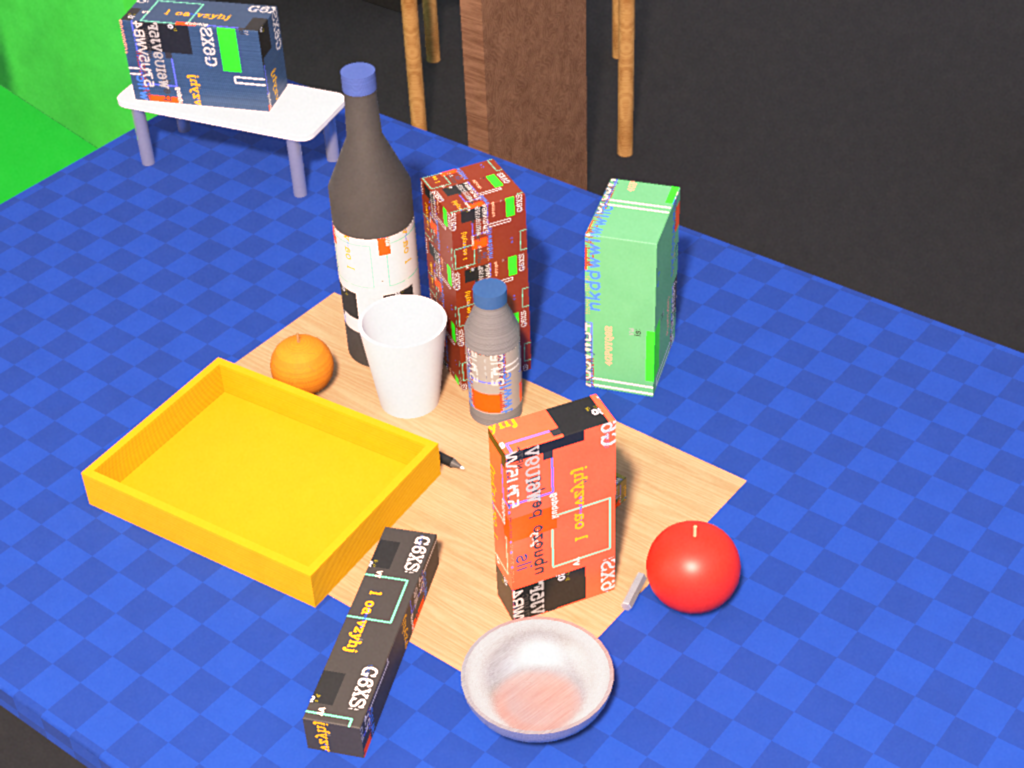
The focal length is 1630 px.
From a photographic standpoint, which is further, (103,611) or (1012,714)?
(103,611)

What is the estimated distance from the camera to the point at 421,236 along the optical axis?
175.0 centimetres

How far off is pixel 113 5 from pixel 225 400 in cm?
135.0

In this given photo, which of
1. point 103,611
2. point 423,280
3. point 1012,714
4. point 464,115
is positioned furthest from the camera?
point 464,115

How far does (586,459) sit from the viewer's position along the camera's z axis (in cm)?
123.3

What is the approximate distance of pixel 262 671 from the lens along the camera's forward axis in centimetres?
128.3

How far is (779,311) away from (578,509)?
0.454 meters

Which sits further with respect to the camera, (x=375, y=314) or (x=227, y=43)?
(x=227, y=43)

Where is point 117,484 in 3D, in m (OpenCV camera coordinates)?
(-0.340, 0.087, 1.403)

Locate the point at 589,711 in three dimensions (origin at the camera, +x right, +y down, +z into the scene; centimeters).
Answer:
(5.8, 24.6, 122.5)

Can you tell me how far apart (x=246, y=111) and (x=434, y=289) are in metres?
0.414

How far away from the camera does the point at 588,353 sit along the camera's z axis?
4.977 ft

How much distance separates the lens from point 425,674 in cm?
127.4

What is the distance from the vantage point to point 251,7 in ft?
5.857

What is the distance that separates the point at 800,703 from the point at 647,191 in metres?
0.494

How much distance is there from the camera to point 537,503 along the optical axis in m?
1.240

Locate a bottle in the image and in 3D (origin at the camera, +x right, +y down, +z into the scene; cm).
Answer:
(493, 355), at (-1.6, -2.5, 144.9)

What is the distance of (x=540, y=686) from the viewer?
1.255 metres
